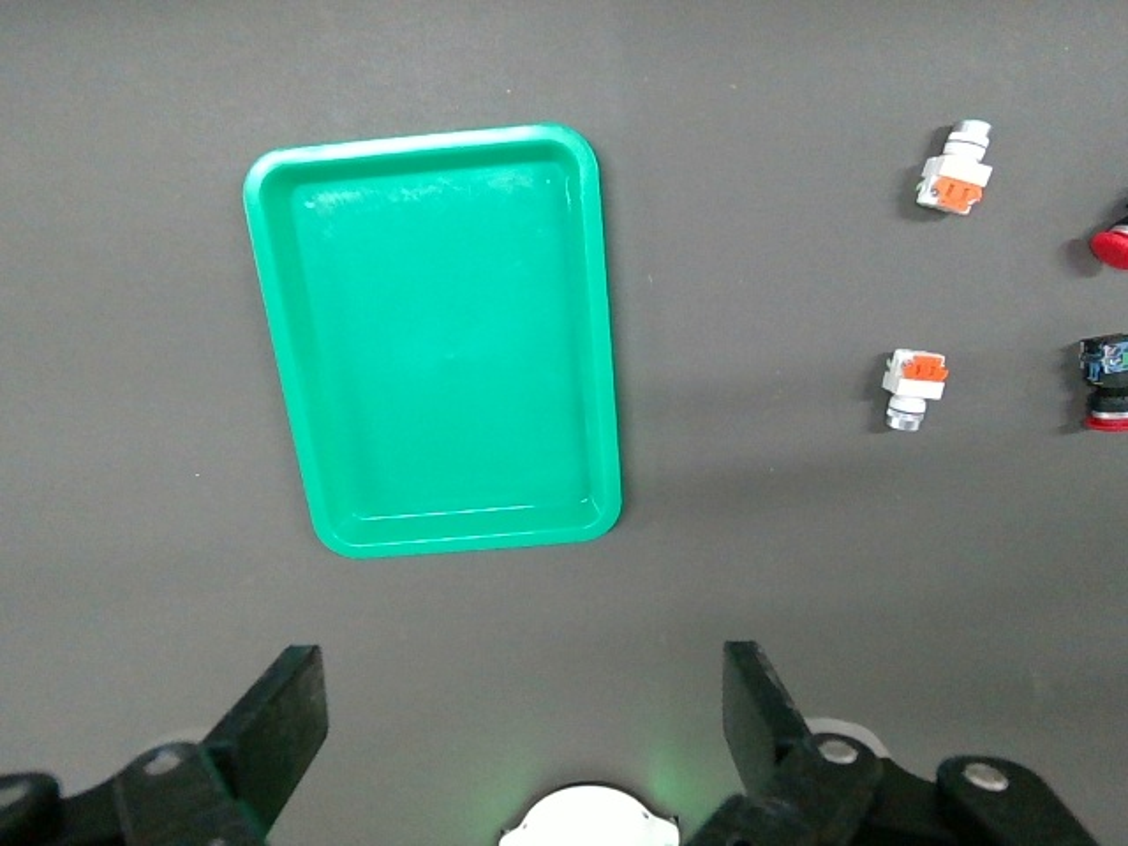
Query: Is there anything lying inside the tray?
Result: No, it's empty
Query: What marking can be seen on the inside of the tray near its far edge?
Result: There are pale, whitish scuff-like marks there.
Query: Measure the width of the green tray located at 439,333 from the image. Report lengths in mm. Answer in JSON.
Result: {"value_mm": 266}
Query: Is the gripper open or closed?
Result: Open
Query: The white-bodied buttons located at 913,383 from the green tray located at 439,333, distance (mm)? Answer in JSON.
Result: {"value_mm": 385}
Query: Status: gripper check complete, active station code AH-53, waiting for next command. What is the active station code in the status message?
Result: AH-53
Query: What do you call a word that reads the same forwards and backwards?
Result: A palindrome
